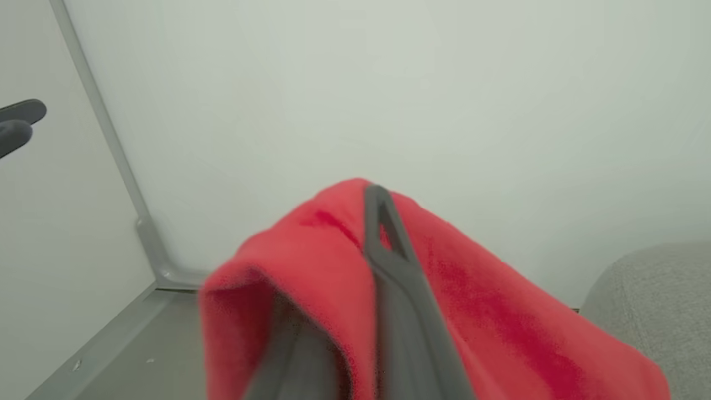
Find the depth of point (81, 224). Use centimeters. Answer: ~88.2 cm
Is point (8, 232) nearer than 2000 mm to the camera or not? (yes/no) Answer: Yes
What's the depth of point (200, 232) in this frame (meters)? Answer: ~1.012 m
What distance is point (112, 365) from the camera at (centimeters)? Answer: ~92.0 cm
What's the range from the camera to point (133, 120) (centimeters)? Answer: ~95.0 cm
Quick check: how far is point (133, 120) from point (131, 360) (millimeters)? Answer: ~569 mm
